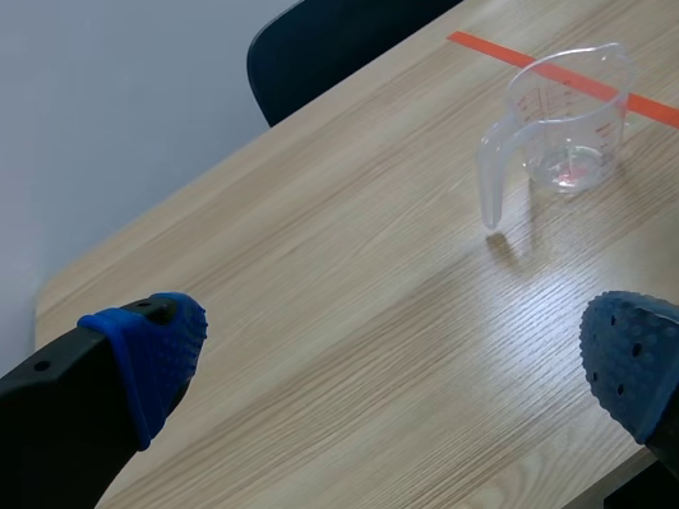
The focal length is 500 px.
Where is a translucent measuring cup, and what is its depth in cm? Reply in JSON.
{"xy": [567, 153], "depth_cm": 38.6}
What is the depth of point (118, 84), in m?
0.828
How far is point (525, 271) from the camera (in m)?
0.391
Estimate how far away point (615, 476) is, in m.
0.285
